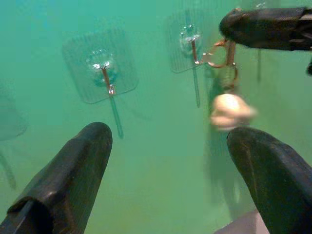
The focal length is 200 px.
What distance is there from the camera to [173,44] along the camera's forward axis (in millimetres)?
187

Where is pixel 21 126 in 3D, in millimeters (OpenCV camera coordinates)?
(-105, 6, 155)

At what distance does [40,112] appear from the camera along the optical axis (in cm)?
15.7

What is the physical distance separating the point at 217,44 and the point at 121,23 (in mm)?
101

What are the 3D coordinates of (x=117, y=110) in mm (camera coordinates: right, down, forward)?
(-37, -8, 186)

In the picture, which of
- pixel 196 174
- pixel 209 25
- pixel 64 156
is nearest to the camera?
pixel 64 156

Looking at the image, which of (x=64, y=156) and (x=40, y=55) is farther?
(x=40, y=55)

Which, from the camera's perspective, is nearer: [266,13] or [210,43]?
[266,13]

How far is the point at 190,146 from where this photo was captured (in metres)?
0.24

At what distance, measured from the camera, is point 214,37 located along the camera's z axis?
20.1 centimetres

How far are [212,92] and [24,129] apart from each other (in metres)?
0.19

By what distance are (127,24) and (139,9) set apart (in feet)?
0.05

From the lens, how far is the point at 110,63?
0.17 meters

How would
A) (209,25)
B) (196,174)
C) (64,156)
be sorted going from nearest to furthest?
(64,156)
(209,25)
(196,174)

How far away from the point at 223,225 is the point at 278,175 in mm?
325

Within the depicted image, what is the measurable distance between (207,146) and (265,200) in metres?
0.18

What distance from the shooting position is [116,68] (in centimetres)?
17.3

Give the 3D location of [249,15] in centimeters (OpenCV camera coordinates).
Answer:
(6.8, -7.6, 14.3)

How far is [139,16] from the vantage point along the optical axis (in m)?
0.16

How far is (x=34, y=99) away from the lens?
15.2cm

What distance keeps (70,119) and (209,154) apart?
0.572 feet

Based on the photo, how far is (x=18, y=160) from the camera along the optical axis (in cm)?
16.2

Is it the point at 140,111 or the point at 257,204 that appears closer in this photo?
the point at 257,204
